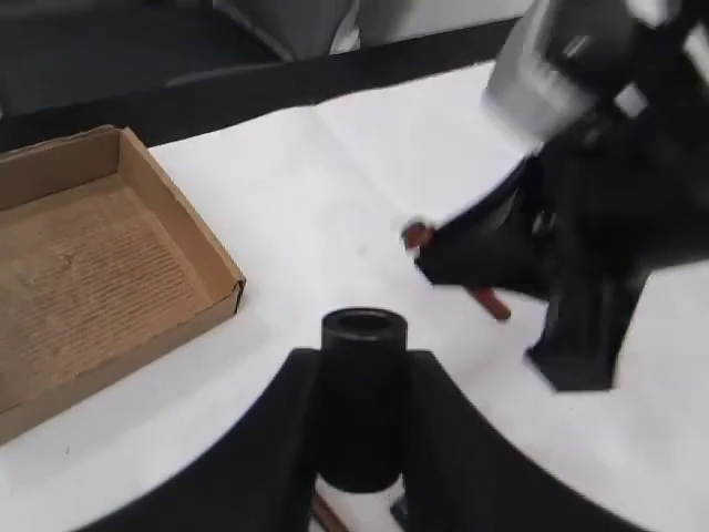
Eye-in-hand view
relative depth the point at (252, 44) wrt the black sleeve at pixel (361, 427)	958 millimeters
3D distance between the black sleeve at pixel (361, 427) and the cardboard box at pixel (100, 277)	304 millimeters
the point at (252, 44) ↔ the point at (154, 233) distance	774 millimeters
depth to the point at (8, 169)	355 millimeters
